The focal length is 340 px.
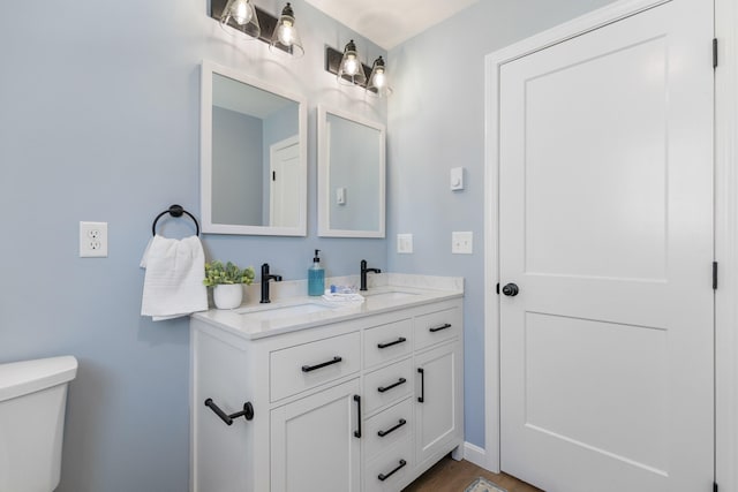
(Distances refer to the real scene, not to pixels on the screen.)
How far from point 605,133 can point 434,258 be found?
100 cm

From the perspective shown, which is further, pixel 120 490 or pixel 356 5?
pixel 356 5

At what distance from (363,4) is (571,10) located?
40.2 inches

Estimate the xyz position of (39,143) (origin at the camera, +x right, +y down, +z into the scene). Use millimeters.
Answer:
(-1050, -327, 1071)

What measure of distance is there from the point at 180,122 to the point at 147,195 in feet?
1.07

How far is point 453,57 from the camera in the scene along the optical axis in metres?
1.90

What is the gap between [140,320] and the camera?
126 cm

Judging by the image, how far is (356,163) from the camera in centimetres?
205

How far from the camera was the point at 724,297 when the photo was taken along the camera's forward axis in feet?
3.81

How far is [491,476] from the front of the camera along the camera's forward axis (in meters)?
1.67

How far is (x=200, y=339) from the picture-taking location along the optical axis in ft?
4.29

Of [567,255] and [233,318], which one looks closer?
[233,318]

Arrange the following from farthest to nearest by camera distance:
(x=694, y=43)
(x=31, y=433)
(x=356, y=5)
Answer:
(x=356, y=5), (x=694, y=43), (x=31, y=433)

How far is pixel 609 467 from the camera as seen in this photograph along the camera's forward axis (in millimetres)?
1390

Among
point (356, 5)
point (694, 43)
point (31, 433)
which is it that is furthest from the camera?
point (356, 5)

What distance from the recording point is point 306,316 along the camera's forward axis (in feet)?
3.91

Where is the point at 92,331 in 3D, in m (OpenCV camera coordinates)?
(-0.96, 0.30, 1.16)

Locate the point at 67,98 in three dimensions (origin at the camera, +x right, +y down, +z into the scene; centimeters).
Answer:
(-101, -49, 112)

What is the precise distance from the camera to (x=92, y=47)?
3.83ft

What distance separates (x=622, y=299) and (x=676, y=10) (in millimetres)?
1104

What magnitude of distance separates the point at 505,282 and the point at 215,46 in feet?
5.68

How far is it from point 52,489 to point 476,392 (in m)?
1.70

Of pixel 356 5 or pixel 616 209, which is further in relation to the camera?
pixel 356 5
